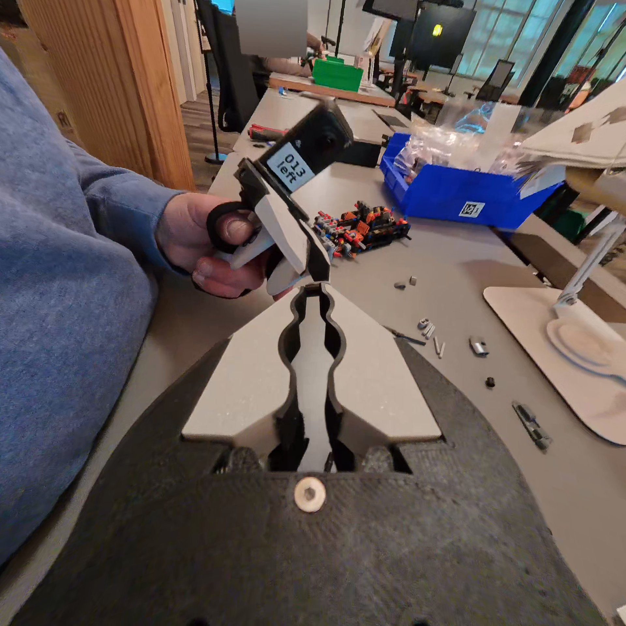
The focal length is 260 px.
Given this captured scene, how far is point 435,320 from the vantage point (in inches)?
13.44

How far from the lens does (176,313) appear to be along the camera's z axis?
29.0 cm

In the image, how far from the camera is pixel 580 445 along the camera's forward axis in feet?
0.817

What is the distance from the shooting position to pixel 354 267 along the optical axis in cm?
39.6

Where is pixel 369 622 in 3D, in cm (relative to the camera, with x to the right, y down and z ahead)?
(0.8, 4.3, 3.6)

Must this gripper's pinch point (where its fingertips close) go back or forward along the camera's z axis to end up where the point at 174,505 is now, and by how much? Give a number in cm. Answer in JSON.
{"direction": "back", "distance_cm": 10.5}

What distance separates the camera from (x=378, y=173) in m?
0.706

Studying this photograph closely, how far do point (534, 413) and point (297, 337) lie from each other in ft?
0.929

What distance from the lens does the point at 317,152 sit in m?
0.244

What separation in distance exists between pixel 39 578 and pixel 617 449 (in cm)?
45.6

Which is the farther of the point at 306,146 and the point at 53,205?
the point at 306,146

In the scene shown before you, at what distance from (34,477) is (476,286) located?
1.641ft

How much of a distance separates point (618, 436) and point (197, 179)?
2.773m

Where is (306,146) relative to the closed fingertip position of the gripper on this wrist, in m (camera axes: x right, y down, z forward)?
(-0.006, -0.137, 0.088)

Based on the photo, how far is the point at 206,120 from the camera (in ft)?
11.615

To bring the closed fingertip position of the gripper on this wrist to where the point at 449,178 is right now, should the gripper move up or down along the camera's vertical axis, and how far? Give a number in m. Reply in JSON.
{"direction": "up", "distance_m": 0.231}

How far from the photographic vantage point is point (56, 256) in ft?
0.531

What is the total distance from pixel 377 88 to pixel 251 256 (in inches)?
92.06

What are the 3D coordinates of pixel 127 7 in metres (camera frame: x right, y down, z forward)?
(-0.307, -0.505, 0.434)

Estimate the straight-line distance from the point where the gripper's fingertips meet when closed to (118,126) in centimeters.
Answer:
67.5

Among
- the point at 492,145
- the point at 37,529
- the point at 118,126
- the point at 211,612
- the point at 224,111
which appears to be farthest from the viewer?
the point at 224,111

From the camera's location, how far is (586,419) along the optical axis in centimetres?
26.6

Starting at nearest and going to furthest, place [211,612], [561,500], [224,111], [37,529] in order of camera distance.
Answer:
[211,612], [37,529], [561,500], [224,111]

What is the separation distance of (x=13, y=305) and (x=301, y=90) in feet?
6.074

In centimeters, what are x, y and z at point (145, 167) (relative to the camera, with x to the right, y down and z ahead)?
(-38.3, -33.3, 60.1)

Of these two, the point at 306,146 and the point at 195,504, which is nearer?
the point at 195,504

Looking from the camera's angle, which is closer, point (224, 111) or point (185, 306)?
point (185, 306)
